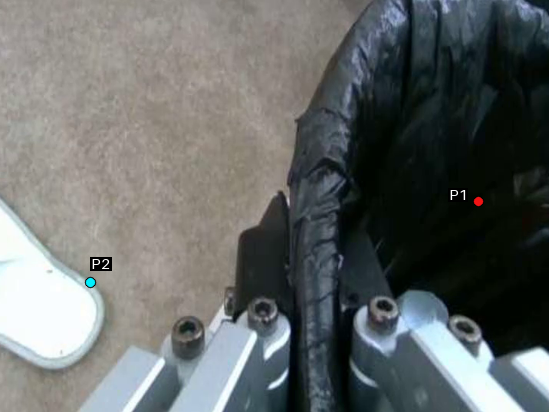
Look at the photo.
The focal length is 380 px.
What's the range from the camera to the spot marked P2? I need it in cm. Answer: I'd estimate 43.7 centimeters.
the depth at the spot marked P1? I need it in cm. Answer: Its depth is about 17.5 centimeters.
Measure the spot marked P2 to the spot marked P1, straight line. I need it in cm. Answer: It comes to 41.3 centimeters.
